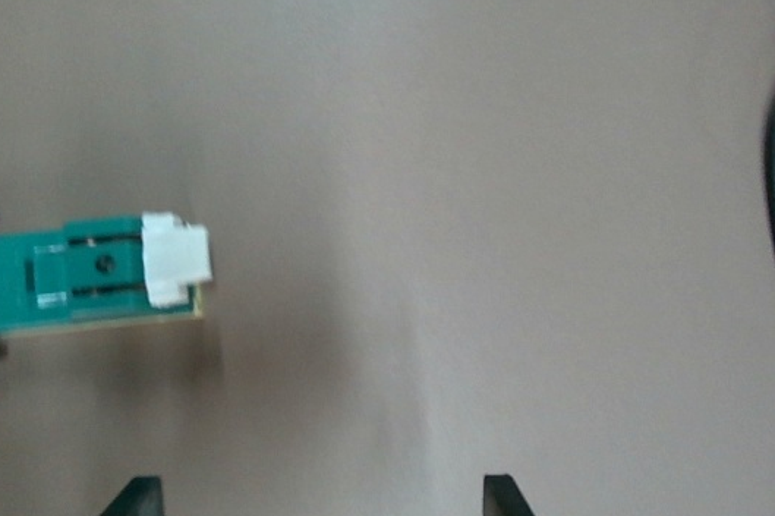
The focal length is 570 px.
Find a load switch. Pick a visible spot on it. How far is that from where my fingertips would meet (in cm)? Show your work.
Where the fingertips would meet: pixel (321, 500), depth ≈ 16.4 cm
Load switch: pixel (62, 274), depth ≈ 24.9 cm
Ahead = object depth − fingertip depth = 24.9 − 16.4 = 8.5 cm
Right of the fingertips ≈ -12.0 cm
Down from the fingertips ≈ -6.8 cm
Straight-line distance = √(ahead² + right² + down²) = √(8.5² + (-12.0)² + (-6.8)²) = 16.2 cm
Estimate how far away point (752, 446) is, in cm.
29.6
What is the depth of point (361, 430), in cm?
28.3
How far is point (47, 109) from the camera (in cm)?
28.9
